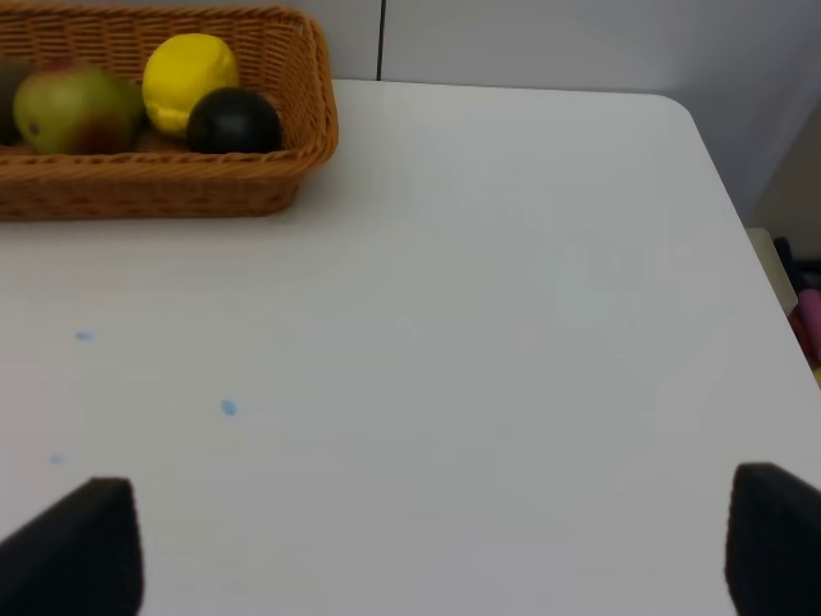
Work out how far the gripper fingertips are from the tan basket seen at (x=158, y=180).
approximately 40.8 cm

